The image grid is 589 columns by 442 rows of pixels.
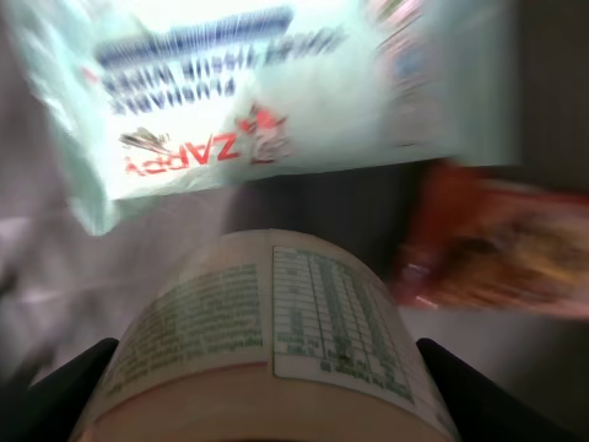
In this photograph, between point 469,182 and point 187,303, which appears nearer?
point 187,303

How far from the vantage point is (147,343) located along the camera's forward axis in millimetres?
69

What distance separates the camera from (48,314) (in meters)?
0.149

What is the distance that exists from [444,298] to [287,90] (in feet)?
0.288

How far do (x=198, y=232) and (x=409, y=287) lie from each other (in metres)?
0.077

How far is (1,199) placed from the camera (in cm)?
13.2

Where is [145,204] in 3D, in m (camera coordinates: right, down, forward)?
(-0.046, -0.005, 0.118)

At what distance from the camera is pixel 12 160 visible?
0.128 metres

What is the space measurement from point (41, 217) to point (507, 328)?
0.582ft

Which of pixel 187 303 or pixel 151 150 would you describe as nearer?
pixel 187 303

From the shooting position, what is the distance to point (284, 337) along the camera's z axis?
63mm

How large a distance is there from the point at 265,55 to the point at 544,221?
0.101 meters

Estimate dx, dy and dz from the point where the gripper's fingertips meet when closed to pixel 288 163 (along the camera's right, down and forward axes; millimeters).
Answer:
(7, -50, 17)

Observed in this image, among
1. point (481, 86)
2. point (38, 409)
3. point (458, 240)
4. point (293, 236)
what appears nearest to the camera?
point (38, 409)

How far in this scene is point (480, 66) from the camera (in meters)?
0.113

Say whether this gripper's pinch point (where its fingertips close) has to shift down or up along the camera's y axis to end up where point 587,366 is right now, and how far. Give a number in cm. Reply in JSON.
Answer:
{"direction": "down", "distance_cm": 2.3}

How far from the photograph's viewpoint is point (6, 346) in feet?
0.487

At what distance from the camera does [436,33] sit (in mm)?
105

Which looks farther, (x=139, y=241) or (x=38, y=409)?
(x=139, y=241)

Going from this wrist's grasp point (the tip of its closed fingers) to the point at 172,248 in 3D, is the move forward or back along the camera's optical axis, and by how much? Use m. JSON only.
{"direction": "forward", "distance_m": 0.048}

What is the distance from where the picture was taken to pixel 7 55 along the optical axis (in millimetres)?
117

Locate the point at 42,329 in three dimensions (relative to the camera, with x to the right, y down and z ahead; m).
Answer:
(-0.101, 0.044, 0.151)

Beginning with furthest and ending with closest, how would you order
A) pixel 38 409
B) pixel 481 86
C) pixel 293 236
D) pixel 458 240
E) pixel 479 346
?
pixel 479 346
pixel 458 240
pixel 481 86
pixel 293 236
pixel 38 409

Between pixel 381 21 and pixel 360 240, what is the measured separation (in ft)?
0.236

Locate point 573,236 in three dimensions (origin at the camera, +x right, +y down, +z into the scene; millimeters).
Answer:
(89, 5, 135)

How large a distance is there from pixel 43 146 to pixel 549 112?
0.167m

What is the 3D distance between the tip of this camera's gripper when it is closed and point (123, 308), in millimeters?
81
